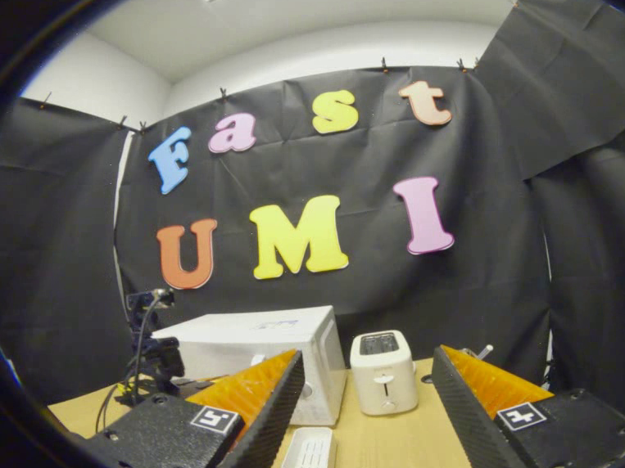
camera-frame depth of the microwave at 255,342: 0.46 meters
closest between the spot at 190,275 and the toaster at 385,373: the toaster at 385,373
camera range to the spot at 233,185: 1.05 meters
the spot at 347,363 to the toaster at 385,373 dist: 0.42 meters
